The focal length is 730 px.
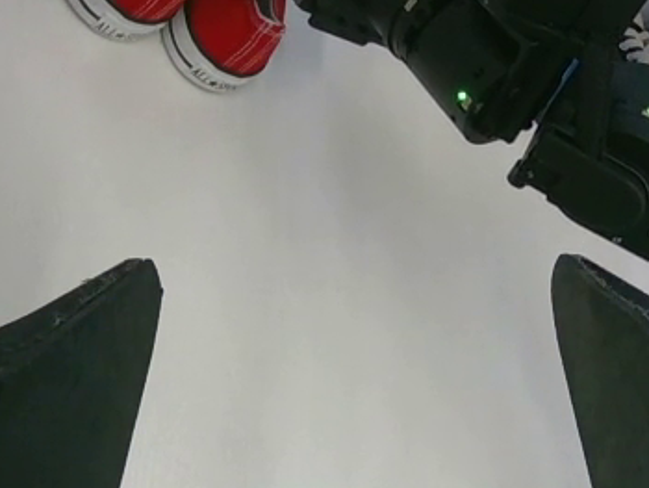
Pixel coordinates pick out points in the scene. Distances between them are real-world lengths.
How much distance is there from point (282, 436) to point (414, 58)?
22.5 centimetres

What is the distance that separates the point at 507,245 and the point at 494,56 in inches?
13.33

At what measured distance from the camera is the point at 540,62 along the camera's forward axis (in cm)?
29.9

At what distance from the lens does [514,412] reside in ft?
1.91

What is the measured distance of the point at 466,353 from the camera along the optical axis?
0.55 meters

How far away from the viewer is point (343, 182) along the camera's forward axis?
0.51 meters

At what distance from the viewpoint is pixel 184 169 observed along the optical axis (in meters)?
0.42

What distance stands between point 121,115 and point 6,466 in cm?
32.8

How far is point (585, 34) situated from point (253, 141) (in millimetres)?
229

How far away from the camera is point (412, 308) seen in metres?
0.53

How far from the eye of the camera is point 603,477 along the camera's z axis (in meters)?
0.12

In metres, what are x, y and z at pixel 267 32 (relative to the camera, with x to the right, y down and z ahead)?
(-0.030, -0.114, 0.383)

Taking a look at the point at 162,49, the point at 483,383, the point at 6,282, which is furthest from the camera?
the point at 483,383

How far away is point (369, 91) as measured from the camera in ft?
1.79

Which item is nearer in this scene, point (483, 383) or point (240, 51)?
point (240, 51)

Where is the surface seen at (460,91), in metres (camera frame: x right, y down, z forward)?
(0.062, -0.069, 0.322)

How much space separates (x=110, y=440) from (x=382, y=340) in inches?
14.98

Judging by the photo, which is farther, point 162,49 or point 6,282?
point 162,49

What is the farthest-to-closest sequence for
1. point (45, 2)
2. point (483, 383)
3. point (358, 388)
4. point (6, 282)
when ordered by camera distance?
point (483, 383), point (358, 388), point (45, 2), point (6, 282)

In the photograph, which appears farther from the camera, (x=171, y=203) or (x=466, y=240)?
(x=466, y=240)

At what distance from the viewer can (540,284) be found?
0.65m

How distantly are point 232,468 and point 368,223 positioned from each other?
193mm

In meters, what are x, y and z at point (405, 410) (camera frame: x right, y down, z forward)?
(0.054, 0.111, 0.496)
